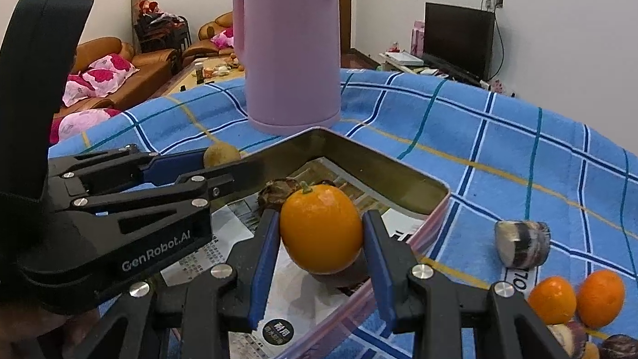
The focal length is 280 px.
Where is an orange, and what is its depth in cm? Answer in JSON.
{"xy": [321, 234], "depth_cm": 10.6}
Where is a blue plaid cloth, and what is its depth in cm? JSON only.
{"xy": [509, 157], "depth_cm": 28.1}
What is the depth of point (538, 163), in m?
0.266
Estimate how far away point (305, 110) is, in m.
0.357
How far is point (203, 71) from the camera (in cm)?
175.1
